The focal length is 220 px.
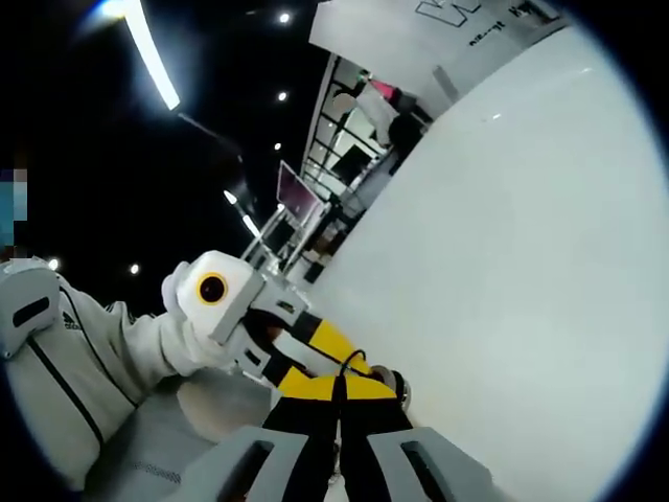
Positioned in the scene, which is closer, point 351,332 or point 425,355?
point 425,355

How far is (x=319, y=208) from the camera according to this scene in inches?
30.34

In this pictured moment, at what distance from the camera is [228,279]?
0.550 ft

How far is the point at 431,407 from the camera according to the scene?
0.092 meters

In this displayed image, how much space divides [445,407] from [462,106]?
2.774 feet

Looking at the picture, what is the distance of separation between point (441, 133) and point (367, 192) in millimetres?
1918

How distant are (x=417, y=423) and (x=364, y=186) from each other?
2440 mm

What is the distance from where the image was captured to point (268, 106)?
2.746m

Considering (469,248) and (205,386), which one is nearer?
(469,248)

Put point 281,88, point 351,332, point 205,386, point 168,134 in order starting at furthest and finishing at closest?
1. point 281,88
2. point 168,134
3. point 205,386
4. point 351,332

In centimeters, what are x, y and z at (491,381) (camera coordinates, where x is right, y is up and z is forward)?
(7.1, -5.2, 7.3)

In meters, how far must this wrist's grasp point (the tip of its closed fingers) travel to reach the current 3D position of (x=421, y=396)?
0.051

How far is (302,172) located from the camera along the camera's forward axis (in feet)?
18.146

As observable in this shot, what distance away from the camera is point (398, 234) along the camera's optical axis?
1.014ft

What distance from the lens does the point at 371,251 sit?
371 mm

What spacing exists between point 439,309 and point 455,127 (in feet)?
1.776

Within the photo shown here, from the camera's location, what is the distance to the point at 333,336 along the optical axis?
14.2 cm

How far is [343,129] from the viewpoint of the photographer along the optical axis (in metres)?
3.841

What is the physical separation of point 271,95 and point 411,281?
373.7 cm

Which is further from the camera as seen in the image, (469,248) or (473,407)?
(469,248)

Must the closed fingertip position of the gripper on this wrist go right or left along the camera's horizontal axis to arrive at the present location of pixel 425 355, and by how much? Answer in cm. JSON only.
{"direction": "right", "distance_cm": 5.2}

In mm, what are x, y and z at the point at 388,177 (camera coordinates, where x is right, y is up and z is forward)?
(523, 916, 2075)

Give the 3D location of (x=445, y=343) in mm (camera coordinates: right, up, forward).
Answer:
(65, -46, 116)

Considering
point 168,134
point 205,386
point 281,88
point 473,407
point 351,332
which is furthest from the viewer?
point 281,88

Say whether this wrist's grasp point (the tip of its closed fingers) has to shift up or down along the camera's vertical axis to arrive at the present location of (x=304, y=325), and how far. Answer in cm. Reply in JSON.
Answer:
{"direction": "up", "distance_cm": 2.0}

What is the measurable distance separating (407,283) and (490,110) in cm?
40.2

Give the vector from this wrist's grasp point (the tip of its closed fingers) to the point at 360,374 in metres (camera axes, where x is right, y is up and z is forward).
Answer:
(0.010, -0.006, 0.001)
